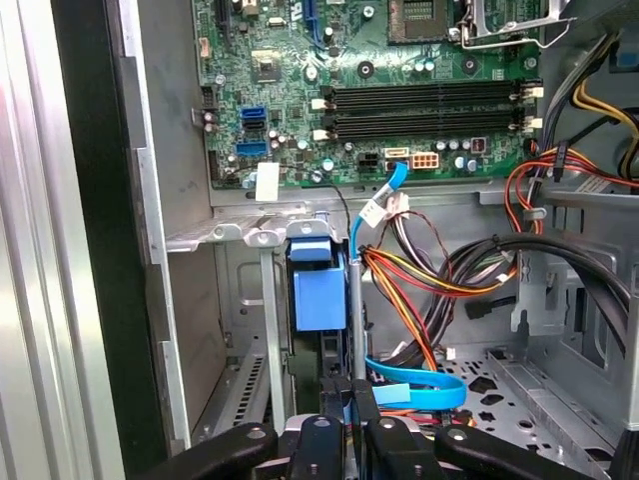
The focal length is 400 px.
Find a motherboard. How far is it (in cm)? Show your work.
Pixel: (337, 90)
Edge pixels: (203, 94), (538, 94)
Size in pixels = 538 - 203 = 335 px
Physical size ≈ 23.5 cm
Depth = focal length × physical size / size in pixels = 400 × 23.5 / 335 = 28.1 cm
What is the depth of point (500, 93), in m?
0.283
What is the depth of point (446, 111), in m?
0.288
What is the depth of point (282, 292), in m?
0.175
